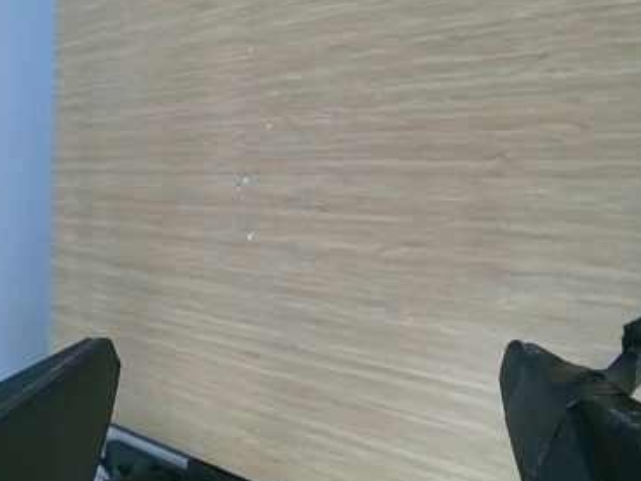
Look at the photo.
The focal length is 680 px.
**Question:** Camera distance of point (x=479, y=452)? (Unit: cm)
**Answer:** 46 cm

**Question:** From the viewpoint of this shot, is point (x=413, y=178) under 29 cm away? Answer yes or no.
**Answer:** no

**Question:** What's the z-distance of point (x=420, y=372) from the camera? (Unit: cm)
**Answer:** 49 cm

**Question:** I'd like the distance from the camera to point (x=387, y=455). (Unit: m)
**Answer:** 0.51 m

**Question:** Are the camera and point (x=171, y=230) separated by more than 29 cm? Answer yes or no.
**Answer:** yes

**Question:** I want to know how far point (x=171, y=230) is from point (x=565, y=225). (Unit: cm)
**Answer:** 39 cm

